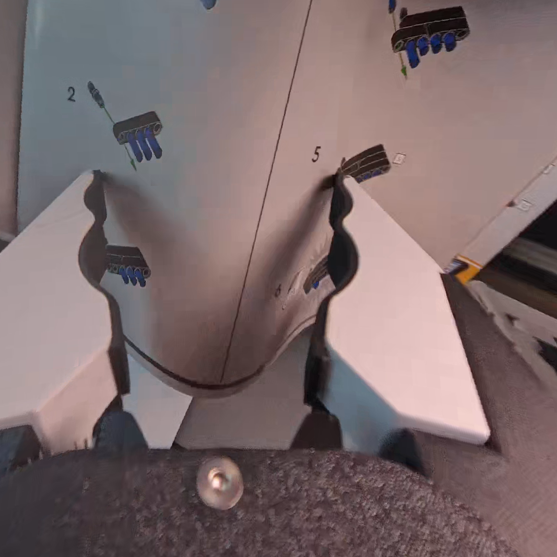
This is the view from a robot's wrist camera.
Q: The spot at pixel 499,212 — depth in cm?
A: 15.4 cm.
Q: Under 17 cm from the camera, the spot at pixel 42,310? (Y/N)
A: Y.
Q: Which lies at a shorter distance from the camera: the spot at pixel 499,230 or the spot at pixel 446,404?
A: The spot at pixel 446,404.
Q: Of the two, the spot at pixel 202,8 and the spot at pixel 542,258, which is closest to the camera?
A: The spot at pixel 202,8.
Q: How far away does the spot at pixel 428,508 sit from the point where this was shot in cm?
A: 5.6 cm.
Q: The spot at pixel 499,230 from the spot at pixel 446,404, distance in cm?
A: 11.0 cm.
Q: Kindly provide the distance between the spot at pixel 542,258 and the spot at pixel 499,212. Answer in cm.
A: 5.3 cm.
